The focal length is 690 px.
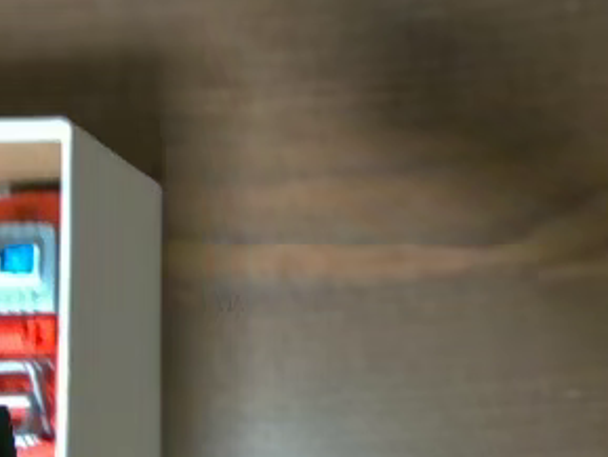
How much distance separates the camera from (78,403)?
7.27 inches

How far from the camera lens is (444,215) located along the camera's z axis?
280 mm

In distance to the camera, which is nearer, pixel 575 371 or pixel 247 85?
pixel 575 371

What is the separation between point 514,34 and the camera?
288 mm

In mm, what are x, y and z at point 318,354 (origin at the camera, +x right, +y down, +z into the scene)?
(6, 51, 276)

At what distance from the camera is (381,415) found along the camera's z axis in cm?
27.1

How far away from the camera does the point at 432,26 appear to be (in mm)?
290

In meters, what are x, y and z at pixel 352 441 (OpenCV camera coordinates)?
(0.019, 0.084, 0.271)

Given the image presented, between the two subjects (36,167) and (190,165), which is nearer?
(36,167)

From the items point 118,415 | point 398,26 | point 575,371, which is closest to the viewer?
point 118,415

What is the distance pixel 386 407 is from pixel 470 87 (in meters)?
0.14

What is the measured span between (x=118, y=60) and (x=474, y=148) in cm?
15.7

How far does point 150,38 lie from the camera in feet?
0.97

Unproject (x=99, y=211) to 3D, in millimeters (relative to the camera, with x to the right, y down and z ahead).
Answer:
(-61, -5, 208)

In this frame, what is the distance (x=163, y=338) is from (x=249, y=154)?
0.272 ft

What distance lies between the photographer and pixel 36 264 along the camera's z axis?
21.4 centimetres

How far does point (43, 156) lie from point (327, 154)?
11.7 cm

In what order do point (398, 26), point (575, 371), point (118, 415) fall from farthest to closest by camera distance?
point (398, 26), point (575, 371), point (118, 415)

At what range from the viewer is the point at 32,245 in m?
0.22

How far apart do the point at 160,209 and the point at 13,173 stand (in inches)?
2.48

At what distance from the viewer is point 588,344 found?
27.0 cm

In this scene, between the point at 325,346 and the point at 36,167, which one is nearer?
the point at 36,167

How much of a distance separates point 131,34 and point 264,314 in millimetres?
134
